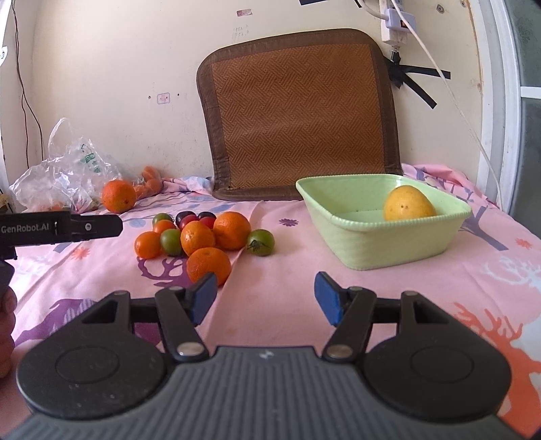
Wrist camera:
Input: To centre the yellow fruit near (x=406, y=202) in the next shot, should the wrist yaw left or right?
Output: Right
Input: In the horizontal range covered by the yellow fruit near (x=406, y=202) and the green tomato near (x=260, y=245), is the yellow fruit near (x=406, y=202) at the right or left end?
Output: Right
